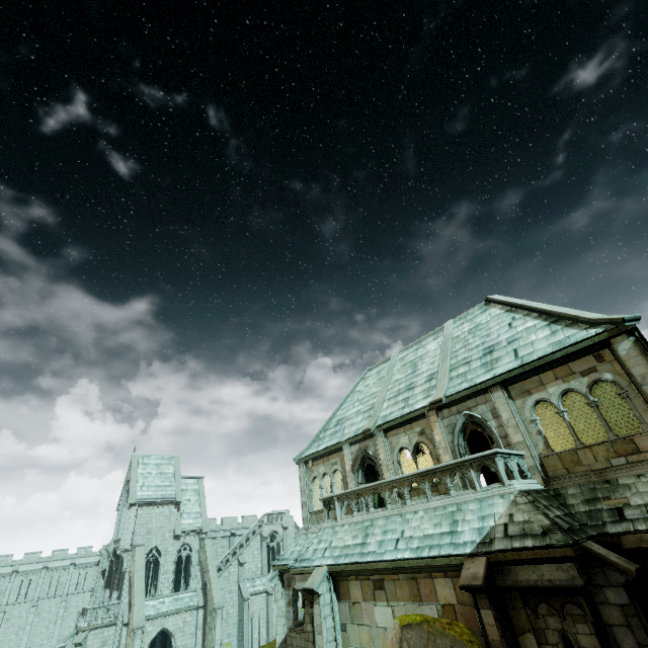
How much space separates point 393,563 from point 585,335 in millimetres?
10367

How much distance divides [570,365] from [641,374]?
1.90 metres

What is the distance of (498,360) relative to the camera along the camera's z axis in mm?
14227

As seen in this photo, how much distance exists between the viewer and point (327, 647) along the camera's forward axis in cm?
1169

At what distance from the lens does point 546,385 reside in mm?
12125

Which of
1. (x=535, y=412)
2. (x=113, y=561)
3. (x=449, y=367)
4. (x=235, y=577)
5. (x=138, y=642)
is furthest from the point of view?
(x=235, y=577)

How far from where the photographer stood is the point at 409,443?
15.8m

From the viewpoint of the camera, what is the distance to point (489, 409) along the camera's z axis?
1333 centimetres

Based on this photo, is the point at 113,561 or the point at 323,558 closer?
the point at 323,558

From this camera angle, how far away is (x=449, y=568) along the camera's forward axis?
385 inches

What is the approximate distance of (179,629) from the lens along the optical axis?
31.5m

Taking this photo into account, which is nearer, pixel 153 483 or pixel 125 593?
pixel 125 593

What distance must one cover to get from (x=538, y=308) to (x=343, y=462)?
12.9m

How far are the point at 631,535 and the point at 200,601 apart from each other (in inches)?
1560

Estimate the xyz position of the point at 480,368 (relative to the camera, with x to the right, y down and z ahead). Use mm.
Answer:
(7148, 2013, 14805)

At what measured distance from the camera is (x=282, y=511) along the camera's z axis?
4522 centimetres

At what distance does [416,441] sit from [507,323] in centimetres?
729

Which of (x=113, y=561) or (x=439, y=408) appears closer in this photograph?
(x=439, y=408)

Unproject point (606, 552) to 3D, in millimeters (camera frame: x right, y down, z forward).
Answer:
(6994, 5643, 8008)

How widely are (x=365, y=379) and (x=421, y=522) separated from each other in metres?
13.0

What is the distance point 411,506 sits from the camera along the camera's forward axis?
1235 cm

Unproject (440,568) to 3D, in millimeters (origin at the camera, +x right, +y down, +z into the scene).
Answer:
(3590, 7506, 9945)

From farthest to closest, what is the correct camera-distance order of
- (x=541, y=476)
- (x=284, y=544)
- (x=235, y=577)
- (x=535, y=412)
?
(x=284, y=544) → (x=235, y=577) → (x=535, y=412) → (x=541, y=476)
